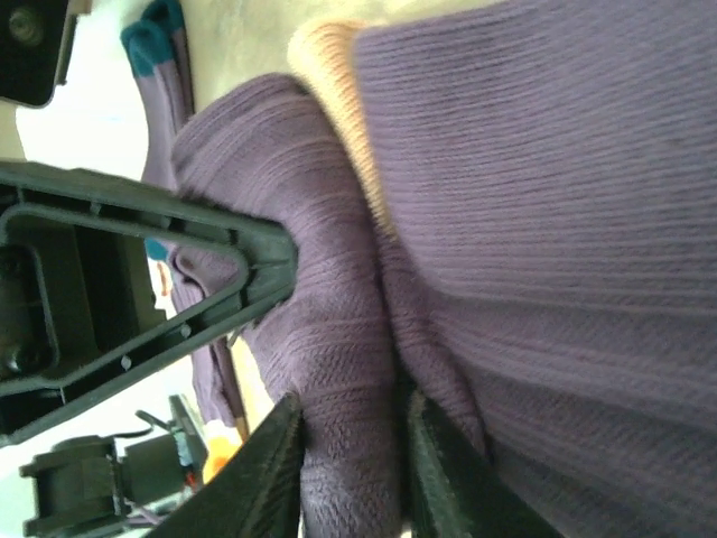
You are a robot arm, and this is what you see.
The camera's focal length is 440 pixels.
- From where this photo was taken, how far away is the point at <468, 358>?
[a] 5.9 cm
[b] 2.9 cm
[c] 8.3 cm
[d] 4.2 cm
- [c]
- Distance of the point at <513, 141> relative to the point at <522, 424>?
[a] 1.4 cm
[b] 5.1 cm
[c] 2.6 cm
[d] 9.7 cm
- [b]
- Next, the distance between the point at <610, 372> and the point at <319, 119>.
[a] 7.5 cm
[b] 4.5 cm
[c] 12.6 cm
- [a]
- camera to the point at <425, 25> distance pls
[a] 7.7 cm
[b] 3.8 cm
- [a]
- what is distance of the point at <370, 397> to the camera
[a] 8.0 cm
[b] 2.4 cm
[c] 1.3 cm
[d] 4.4 cm
- [a]
- Give me the depth of the point at <522, 424>.
[a] 8.0 cm
[b] 17.1 cm
[c] 5.5 cm
[d] 11.7 cm
- [a]
